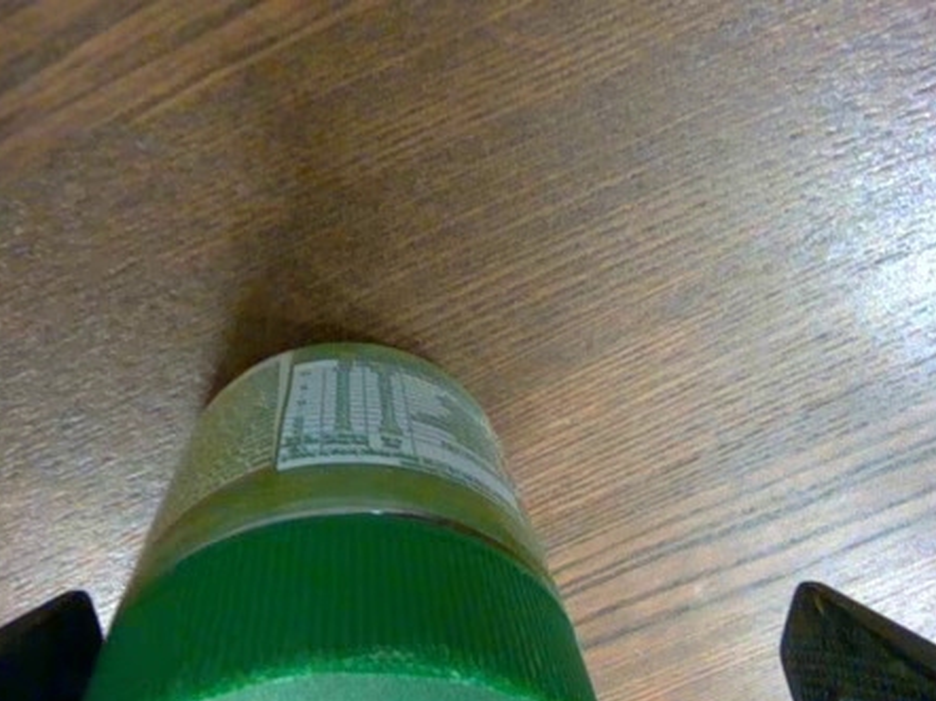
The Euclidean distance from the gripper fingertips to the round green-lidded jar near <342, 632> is 3.2 cm.
